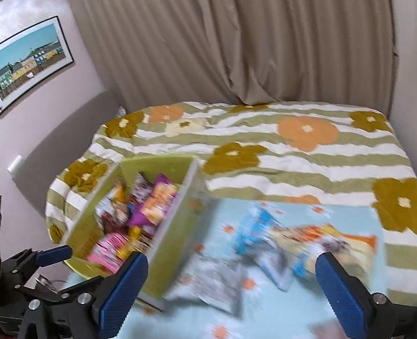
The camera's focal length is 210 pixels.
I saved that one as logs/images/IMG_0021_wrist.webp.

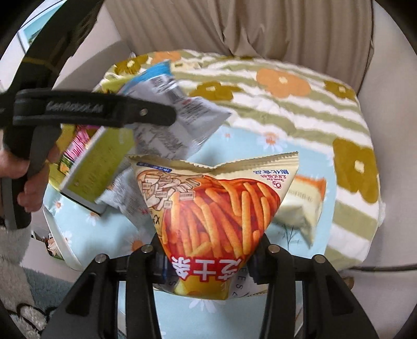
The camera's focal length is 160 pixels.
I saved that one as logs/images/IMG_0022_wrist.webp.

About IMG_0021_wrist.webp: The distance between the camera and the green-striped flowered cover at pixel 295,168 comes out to 71 centimetres.
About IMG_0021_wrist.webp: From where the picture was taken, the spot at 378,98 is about 94 centimetres away.
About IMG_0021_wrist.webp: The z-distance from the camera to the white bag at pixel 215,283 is 27 centimetres.
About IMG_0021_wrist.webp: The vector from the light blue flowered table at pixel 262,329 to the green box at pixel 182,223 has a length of 23 centimetres.
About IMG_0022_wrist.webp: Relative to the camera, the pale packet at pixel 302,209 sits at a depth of 16 centimetres.
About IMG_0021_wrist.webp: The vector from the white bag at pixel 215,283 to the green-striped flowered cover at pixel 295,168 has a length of 57 centimetres.
